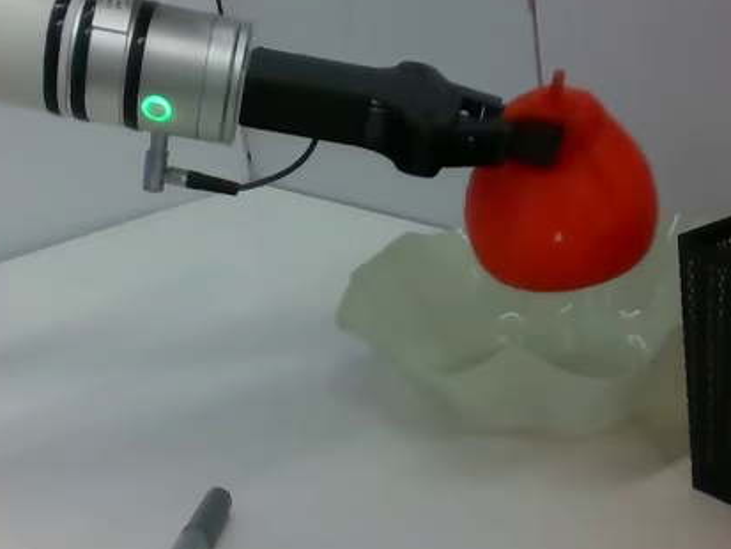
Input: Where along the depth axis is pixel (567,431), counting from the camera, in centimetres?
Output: 51.1 centimetres
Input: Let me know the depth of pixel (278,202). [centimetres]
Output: 96.4 centimetres
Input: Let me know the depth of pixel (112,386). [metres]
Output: 0.633 metres
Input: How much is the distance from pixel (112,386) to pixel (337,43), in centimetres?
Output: 36.8 centimetres
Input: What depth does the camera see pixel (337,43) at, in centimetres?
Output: 86.5 centimetres
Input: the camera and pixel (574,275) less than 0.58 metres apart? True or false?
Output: True
